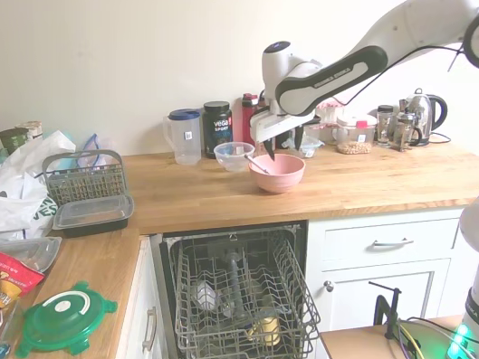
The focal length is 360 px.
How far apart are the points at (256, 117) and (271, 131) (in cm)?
6.6
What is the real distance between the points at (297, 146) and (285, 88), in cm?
32.8
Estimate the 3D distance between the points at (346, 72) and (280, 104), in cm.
16.6
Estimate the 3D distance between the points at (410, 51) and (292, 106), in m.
0.255
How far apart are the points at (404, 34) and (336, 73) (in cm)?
13.7
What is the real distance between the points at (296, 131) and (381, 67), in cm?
38.8
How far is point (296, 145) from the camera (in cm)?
110.9
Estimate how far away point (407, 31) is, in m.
0.666
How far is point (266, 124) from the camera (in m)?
0.997
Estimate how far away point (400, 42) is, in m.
0.680
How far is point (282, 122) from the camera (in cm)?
101.5
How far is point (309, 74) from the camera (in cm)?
82.6
